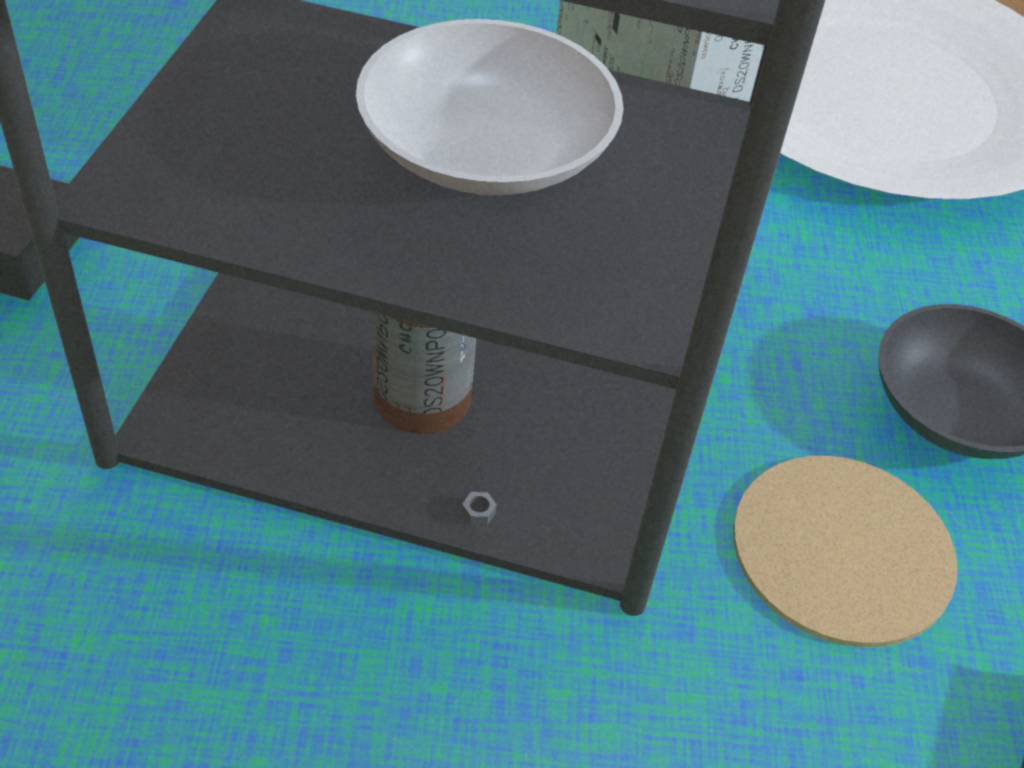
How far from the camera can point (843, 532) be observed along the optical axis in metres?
0.569

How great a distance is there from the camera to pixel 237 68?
0.528 metres

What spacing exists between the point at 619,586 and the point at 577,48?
0.733ft

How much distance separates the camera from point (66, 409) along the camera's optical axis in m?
0.587

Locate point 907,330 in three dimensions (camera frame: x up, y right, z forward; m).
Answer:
(0.027, 0.197, 0.634)

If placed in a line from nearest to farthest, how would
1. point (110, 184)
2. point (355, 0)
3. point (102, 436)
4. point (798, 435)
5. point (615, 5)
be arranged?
point (615, 5)
point (110, 184)
point (102, 436)
point (798, 435)
point (355, 0)

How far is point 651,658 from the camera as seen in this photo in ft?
1.721

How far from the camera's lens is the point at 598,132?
494 mm

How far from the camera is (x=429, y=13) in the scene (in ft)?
2.694

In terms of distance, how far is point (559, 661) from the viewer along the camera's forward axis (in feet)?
1.708

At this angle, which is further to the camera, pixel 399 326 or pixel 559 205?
pixel 399 326

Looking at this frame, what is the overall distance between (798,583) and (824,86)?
373 mm

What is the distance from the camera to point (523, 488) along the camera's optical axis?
0.569 metres

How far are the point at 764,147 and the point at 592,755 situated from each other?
0.258 metres

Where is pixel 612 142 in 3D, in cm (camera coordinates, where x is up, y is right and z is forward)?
(9.8, 4.1, 51.4)

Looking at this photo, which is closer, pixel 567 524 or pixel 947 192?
pixel 567 524

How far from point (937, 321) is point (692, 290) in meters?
0.232
